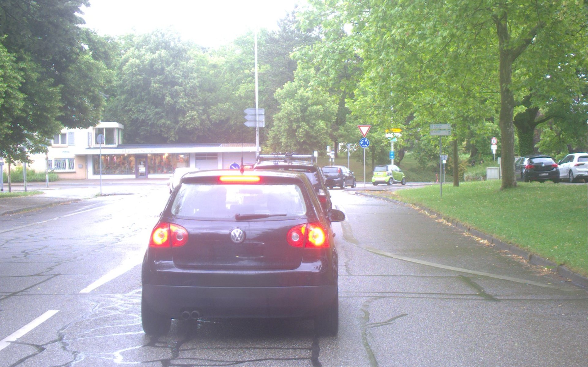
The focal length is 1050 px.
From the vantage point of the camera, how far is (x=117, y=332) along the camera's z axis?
945 centimetres

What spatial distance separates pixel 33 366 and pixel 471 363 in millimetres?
3390

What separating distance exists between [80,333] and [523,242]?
38.1 feet

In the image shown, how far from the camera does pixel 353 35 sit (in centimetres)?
3798

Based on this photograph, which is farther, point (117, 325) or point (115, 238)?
point (115, 238)

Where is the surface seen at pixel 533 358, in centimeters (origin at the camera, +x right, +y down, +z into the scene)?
(194, 142, 840)

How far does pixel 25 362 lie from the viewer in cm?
817

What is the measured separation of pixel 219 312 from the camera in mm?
8542

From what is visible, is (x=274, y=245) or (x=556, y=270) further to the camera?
(x=556, y=270)

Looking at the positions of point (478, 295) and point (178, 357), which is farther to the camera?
point (478, 295)

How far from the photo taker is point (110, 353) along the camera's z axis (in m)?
8.53

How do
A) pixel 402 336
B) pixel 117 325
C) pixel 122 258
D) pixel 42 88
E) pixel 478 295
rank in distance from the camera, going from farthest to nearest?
pixel 42 88, pixel 122 258, pixel 478 295, pixel 117 325, pixel 402 336

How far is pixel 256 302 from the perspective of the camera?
335 inches

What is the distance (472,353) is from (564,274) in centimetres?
707

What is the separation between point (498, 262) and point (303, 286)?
9059mm

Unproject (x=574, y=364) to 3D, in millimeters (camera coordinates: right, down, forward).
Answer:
(2203, 1433, 8182)

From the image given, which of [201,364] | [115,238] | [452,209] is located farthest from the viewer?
[452,209]

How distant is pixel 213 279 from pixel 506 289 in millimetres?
5973

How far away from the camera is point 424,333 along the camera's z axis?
9.64 metres

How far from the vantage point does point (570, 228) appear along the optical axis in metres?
20.8

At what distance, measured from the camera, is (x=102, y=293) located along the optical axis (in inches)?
493

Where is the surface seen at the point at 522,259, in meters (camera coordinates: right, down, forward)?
(3.88, 1.34, 17.70)

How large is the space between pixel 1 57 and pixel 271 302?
116 ft
